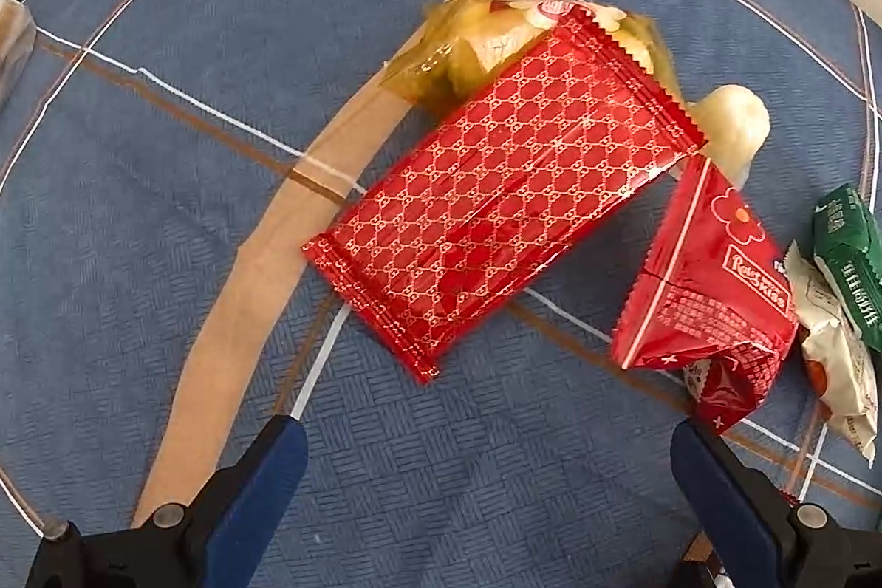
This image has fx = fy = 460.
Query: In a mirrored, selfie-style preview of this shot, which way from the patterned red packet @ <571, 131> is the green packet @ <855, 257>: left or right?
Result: Left
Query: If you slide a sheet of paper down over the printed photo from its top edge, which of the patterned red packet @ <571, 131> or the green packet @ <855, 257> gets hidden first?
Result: The patterned red packet
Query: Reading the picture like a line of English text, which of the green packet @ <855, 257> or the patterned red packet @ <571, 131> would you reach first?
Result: The patterned red packet
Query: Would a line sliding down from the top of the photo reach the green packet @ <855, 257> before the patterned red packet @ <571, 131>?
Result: No
